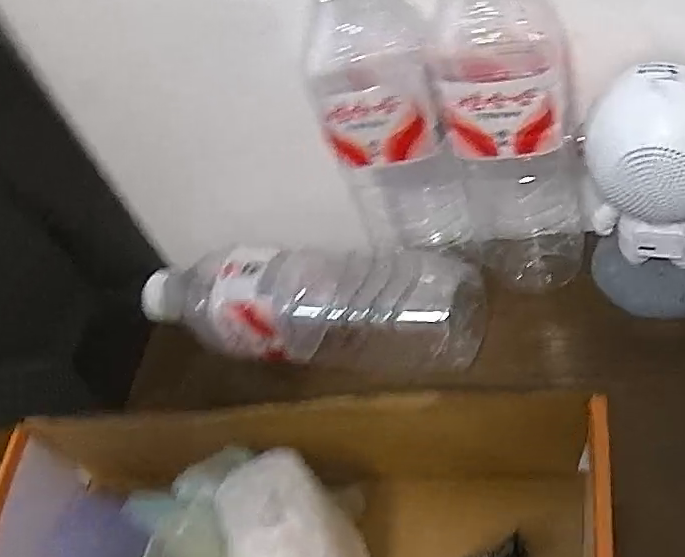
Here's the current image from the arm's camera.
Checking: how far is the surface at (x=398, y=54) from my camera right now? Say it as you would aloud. fourteen inches
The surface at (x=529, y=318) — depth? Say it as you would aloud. seventeen inches
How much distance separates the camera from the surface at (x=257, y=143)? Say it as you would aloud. eighteen inches
